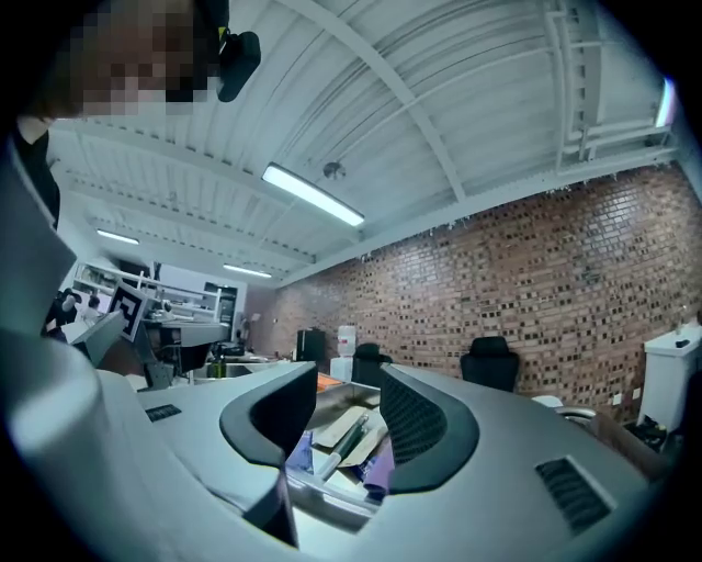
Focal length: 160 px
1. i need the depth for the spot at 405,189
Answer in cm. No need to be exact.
It's roughly 249 cm from the lens.
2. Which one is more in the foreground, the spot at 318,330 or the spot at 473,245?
the spot at 473,245
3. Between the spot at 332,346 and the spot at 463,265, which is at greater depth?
It would be the spot at 332,346.
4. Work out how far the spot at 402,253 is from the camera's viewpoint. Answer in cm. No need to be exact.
About 292 cm from the camera.
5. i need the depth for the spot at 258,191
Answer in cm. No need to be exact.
Looks like 233 cm.
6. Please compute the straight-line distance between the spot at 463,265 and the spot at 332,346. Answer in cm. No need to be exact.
approx 313 cm
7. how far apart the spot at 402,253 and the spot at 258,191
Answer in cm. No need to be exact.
About 276 cm, straight-line.
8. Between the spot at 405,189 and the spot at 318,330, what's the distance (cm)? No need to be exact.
353 cm or so.
